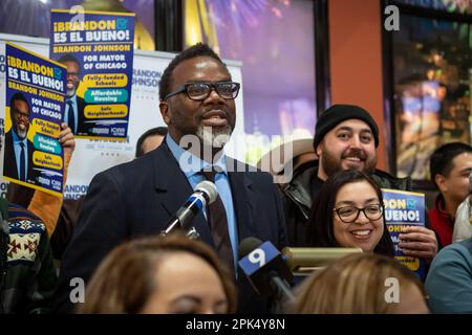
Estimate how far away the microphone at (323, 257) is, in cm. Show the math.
Edges: (282, 252), (362, 252)
True span across the view: about 20.8 cm
Apparent span = 362 - 282 = 80 px
Focal length: about 770 px
Depth = focal length * true span / apparent span = 770 * 20.8 / 80 = 200.2 cm
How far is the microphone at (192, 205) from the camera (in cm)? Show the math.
Edges: (206, 180), (165, 235)
True span across the view: about 18.0 cm
Apparent span = sqrt((206 - 165)^2 + (235 - 180)^2) = 69 px
Depth = focal length * true span / apparent span = 770 * 18.0 / 69 = 200.9 cm
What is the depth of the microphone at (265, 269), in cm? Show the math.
Edges: (244, 238), (289, 299)
True span across the view: about 17.4 cm
Apparent span = sqrt((289 - 244)^2 + (299 - 238)^2) = 76 px
Depth = focal length * true span / apparent span = 770 * 17.4 / 76 = 176.3 cm
